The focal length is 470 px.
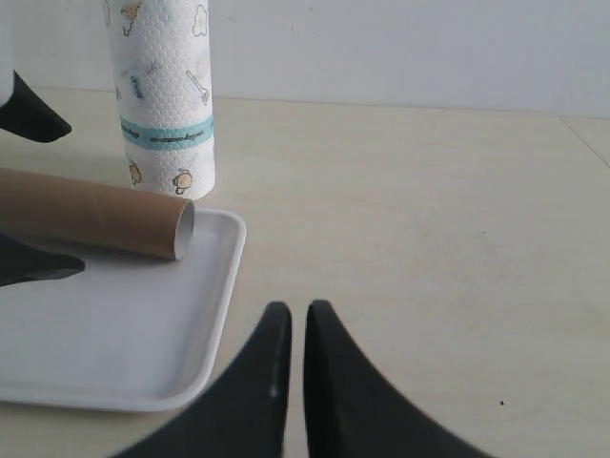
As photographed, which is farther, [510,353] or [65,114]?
[65,114]

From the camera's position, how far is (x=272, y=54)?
24.78 inches

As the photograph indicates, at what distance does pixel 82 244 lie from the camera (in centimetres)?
39.2

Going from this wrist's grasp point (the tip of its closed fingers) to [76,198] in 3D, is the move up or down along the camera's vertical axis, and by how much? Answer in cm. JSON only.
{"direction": "up", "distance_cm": 4.0}

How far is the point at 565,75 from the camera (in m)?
0.63

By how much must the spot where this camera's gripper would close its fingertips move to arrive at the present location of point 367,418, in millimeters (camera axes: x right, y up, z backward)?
(10, 1, 51)

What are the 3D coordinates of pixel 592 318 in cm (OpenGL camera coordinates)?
(21.5, -8.1, -35.3)

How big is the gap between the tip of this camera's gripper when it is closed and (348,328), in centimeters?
22.3

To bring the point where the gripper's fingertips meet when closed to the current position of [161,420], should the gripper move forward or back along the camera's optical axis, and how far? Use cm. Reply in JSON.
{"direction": "forward", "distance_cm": 15.4}

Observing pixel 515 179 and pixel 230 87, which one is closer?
pixel 515 179

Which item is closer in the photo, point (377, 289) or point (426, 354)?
point (426, 354)

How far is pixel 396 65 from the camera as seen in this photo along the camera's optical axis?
631 millimetres

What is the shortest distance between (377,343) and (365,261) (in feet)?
0.28

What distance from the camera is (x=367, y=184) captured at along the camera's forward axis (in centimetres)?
49.5

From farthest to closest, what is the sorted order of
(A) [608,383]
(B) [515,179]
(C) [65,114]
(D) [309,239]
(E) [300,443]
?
(C) [65,114] > (B) [515,179] > (D) [309,239] > (A) [608,383] > (E) [300,443]

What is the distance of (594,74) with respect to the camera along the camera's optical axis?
2.063 ft

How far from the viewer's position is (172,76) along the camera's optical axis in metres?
0.38

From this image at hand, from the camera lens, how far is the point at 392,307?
1.160 ft

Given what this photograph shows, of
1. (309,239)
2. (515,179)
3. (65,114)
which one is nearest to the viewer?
(309,239)

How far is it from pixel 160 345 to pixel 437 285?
0.21 metres

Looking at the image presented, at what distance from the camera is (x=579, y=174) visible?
1.747 ft

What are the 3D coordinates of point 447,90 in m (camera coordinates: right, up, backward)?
(0.198, 0.164, -0.650)

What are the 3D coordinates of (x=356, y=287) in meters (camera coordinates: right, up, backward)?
(0.042, -0.062, -0.369)

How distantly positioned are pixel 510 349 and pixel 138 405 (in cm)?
24.4

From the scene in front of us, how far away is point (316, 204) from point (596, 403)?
0.27 metres

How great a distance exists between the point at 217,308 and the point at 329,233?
0.13 metres

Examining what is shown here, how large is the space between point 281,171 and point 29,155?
0.28 meters
